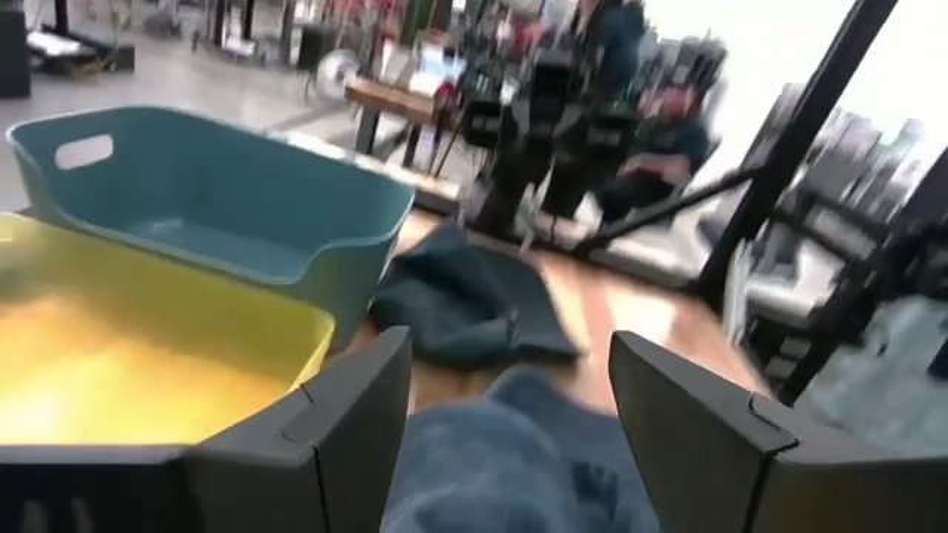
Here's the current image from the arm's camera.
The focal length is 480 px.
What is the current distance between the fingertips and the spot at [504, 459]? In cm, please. 21.2 centimeters
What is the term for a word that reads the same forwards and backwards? A palindrome
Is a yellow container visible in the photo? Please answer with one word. Yes
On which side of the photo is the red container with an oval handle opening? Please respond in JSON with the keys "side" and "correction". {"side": "left", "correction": "The container with the oval handle opening is teal, not red."}
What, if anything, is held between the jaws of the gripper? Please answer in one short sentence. The jaws are open and do not appear to be gripping anything, although dark blue fabric is visible between them.
